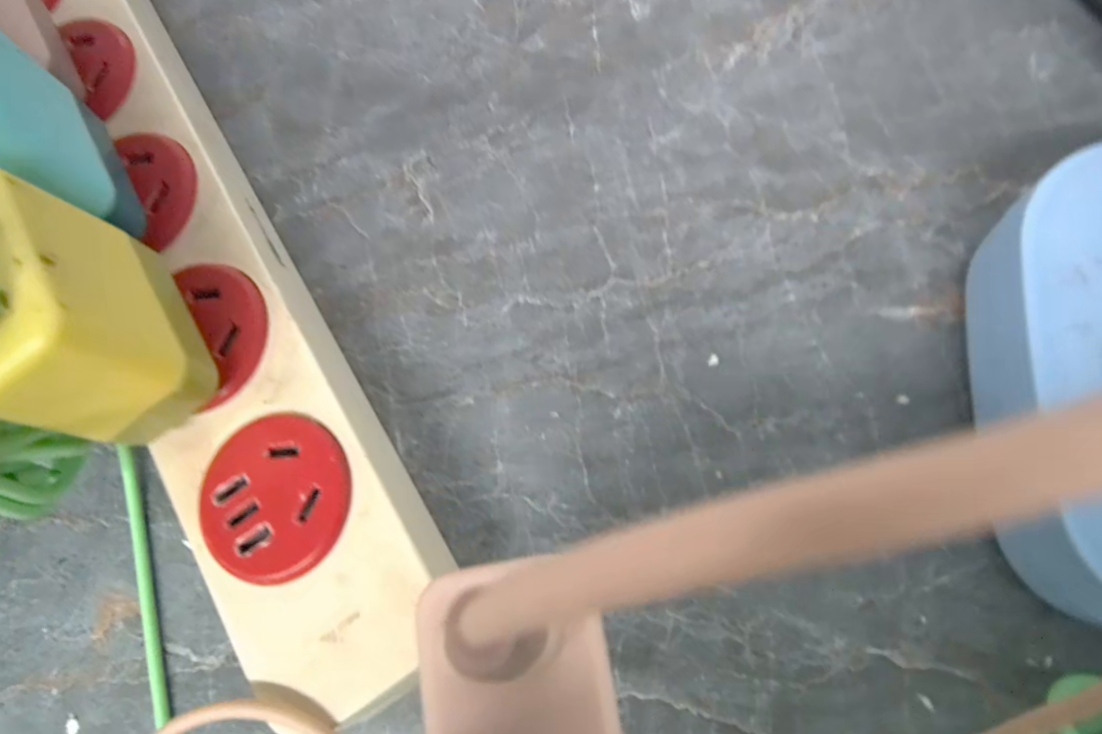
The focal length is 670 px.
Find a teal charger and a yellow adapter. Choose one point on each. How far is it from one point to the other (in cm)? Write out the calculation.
Teal charger: at (5, 116), depth ≈ 13.0 cm
Yellow adapter: at (91, 361), depth ≈ 12.2 cm
Difference across the image ≈ 5.0 cm
Depth difference = 13.0 - 12.2 = 0.8 cm
Distance = sqrt(difference across the image^2 + depth difference^2) = sqrt(5.0^2 + 0.8^2) = 5.1 cm
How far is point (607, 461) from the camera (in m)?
0.18
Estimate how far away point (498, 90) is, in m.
0.21
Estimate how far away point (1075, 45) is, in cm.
18.2
